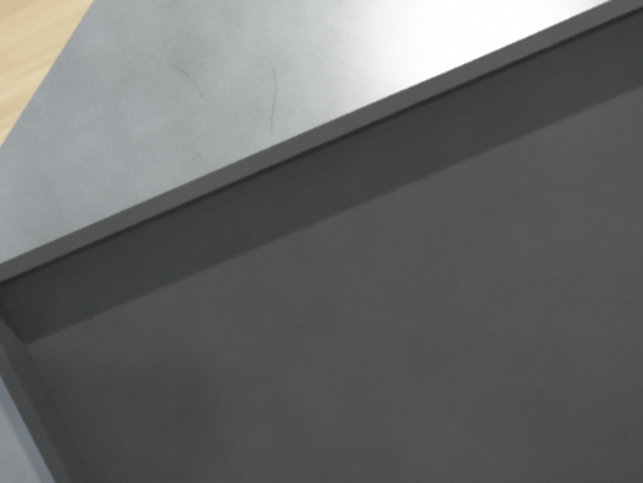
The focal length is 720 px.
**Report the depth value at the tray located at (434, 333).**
0.276 m.

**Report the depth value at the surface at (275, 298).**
0.278 m.

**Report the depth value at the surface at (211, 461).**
0.287 m.

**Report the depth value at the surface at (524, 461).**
0.280 m.

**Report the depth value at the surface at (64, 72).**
0.276 m.

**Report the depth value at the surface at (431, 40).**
0.267 m.

